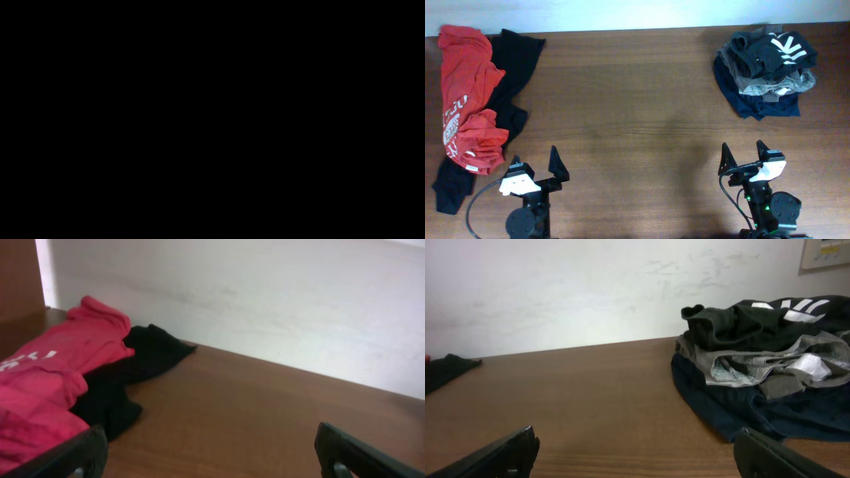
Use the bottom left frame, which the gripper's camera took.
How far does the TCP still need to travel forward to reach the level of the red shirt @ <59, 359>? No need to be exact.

26 centimeters.

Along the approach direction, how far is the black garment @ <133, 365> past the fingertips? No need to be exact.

33 centimeters.

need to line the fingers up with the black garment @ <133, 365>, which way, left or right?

Left.

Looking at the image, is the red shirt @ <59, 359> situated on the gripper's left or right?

Left.

